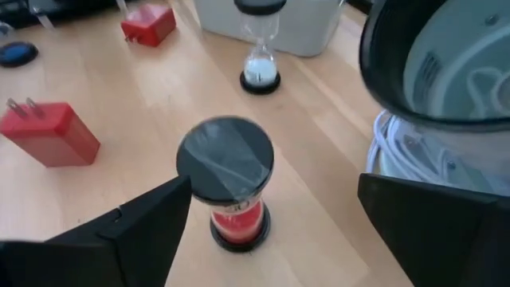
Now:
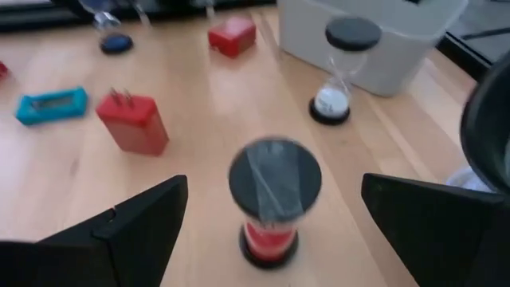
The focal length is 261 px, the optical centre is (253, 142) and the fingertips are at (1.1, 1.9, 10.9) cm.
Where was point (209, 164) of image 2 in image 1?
[151, 162]
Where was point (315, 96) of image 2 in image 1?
[244, 68]
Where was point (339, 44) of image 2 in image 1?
[249, 10]
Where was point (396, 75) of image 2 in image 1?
[314, 33]
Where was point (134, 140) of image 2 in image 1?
[56, 153]
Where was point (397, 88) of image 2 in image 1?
[319, 47]
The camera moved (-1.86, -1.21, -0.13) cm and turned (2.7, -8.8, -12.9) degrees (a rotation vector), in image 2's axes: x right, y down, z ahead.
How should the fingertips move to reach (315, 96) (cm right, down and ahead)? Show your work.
Same point in image 1: (244, 68)
Lens distortion: small
With the camera's turn undone = (244, 68) rotated by (-2.7, 8.8, 12.9) degrees = (299, 85)
Parallax in x = 299 - 315 = -16 px
Pixels from centre = 299 - 253 = 46 px
Depth = (focal length × move right - pixels from centre × move ahead) / parallax = (261 × (-1.86) - 46 × (-0.13)) / (-16) = (-485.46 - (-5.98)) / (-16) = -479.48 / (-16) = 30.0 cm
Right of the camera = (x - centre x) × depth / focal length = (315 - 253) × 30.0 / 261 = 7.1 cm
Down from the camera = (y - centre y) × depth / focal length = (96 - 142) × 30.0 / 261 = -5.3 cm
From the fingertips = (right, down, depth) - fingertips = (7.1, -5.3, 30.0) - (1.1, 1.9, 10.9) = (6.0, -7.2, 19.1) cm
Would closing now pinch that exact spot? no
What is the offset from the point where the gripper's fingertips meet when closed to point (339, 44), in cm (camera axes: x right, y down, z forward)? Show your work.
Same point in image 1: (249, 10)
Lens distortion: small
With the camera's turn undone = (249, 10) rotated by (-2.7, 8.8, 12.9) degrees = (317, 30)
Parallax in x = 317 - 339 = -22 px
Pixels from centre = 317 - 253 = 64 px
Depth = (focal length × move right - pixels from centre × move ahead) / parallax = (261 × (-1.86) - 64 × (-0.13)) / (-22) = (-485.46 - (-8.32)) / (-22) = -477.14 / (-22) = 21.7 cm
Right of the camera = (x - centre x) × depth / focal length = (339 - 253) × 21.7 / 261 = 7.2 cm
Down from the camera = (y - centre y) × depth / focal length = (44 - 142) × 21.7 / 261 = -8.1 cm
From the fingertips = (right, down, depth) - fingertips = (7.2, -8.1, 21.7) - (1.1, 1.9, 10.9) = (6.1, -10.0, 10.8) cm
Would closing now pinch that exact spot? no
